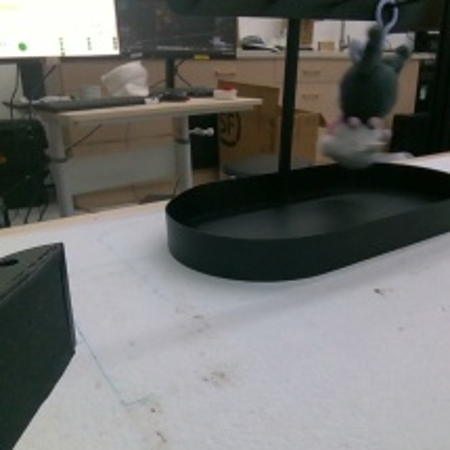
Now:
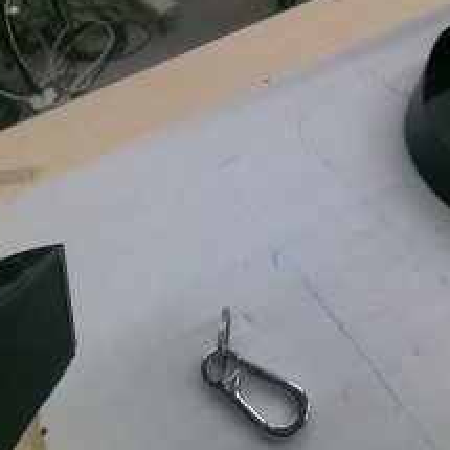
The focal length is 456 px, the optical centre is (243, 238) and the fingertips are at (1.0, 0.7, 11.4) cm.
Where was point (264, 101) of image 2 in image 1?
[86, 225]
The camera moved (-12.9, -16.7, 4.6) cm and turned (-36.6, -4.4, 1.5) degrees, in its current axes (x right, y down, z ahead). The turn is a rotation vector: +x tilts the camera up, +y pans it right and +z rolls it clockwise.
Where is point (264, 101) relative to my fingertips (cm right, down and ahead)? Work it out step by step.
Match in image 1: (86, 225)
Lens distortion: small
With the camera's turn undone = (86, 225) rotated by (36.6, 4.4, -1.5) degrees = (85, -110)
Parallax in y = -110 - 101 = -211 px
Pixels from centre = -110 - 238 = -348 px
Depth = (focal length · move down - pixels from centre · move ahead) / parallax = (456 · (-16.7) - (-348) · 4.6) / (-211) = (-7615.2 - (-1600.8)) / (-211) = -6014.4 / (-211) = 28.5 cm
Right of the camera = (x - centre x) · depth / focal length = (264 - 243) · 28.5 / 456 = 1.3 cm
Down from the camera = (y - centre y) · depth / focal length = (101 - 238) · 28.5 / 456 = -8.6 cm
From the fingertips = (right, down, depth) - fingertips = (1.3, -8.6, 28.5) - (1.0, 0.7, 11.4) = (0.3, -9.3, 17.1) cm
Between the fingers? no
